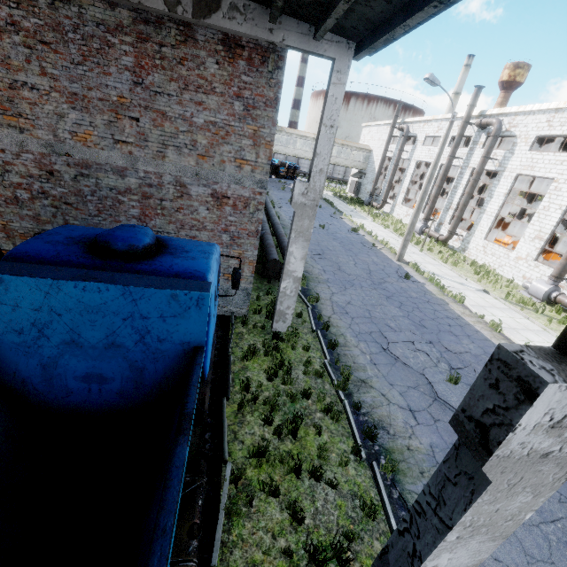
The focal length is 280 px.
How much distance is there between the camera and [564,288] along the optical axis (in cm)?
1722

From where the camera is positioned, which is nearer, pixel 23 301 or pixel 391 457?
pixel 23 301

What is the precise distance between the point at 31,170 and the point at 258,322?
7504mm

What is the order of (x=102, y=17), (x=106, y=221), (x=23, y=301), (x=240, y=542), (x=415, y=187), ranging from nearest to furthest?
(x=23, y=301), (x=240, y=542), (x=102, y=17), (x=106, y=221), (x=415, y=187)

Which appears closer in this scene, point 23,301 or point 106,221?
point 23,301

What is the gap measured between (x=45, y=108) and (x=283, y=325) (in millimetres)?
8422

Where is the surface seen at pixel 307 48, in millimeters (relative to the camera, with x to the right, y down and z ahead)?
(538, -5192, 6258)

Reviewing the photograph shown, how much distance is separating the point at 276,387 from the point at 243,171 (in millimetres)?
5962

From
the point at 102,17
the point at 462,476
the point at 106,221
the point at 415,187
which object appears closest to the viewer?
the point at 462,476

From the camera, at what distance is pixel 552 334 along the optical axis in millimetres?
13391

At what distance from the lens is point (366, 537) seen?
482 centimetres

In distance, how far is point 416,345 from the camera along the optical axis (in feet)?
34.0

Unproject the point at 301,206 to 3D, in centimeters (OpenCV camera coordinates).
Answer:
(50, -212, 784)

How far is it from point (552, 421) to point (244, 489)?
204 inches

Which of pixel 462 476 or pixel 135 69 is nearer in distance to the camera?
pixel 462 476

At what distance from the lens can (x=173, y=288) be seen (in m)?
3.66

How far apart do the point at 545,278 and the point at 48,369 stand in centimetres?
2481

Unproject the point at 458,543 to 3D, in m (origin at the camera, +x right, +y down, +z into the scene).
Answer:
(1.29, 1.91, 2.09)

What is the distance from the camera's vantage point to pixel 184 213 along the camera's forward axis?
8242 millimetres

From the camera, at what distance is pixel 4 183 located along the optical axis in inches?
288

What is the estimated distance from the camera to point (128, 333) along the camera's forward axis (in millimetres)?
3715

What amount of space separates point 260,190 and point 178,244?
3925 millimetres

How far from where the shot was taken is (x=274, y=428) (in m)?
6.07
